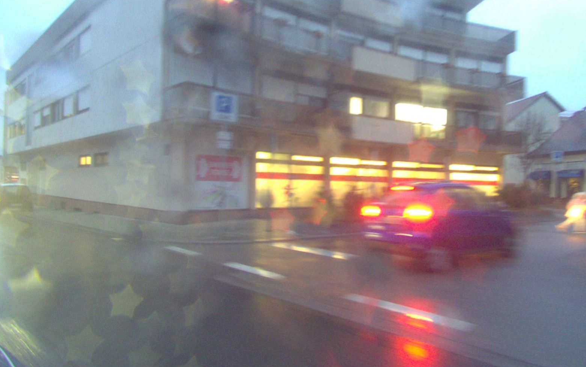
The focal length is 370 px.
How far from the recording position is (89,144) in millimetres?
21286

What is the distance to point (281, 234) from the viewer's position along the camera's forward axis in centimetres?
1206

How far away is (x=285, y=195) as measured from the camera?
17.0 m

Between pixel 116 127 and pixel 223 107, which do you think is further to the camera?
pixel 116 127

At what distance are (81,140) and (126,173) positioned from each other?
13.3ft

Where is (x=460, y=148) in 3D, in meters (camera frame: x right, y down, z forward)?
(8.76, -1.76, 19.18)

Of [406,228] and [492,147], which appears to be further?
[492,147]

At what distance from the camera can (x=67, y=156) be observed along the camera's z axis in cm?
2441

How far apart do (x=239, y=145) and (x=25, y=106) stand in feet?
78.8

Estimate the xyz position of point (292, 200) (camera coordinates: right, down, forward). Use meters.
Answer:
(-0.01, 0.75, 17.25)

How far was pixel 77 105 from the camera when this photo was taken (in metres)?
20.4

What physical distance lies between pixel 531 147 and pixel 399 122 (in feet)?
57.3

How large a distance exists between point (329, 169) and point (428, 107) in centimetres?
724

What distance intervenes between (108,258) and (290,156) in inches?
408

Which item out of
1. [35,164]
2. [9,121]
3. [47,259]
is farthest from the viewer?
[9,121]

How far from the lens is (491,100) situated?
21.1 meters

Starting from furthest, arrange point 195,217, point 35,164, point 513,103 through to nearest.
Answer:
point 35,164, point 513,103, point 195,217

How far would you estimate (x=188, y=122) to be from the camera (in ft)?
42.9

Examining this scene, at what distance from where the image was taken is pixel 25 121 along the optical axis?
29.7m

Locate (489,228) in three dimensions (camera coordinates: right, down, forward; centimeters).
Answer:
(353, 78, 659)

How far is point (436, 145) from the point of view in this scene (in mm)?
18628

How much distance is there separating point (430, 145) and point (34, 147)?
26342 millimetres

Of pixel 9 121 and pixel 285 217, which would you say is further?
pixel 9 121
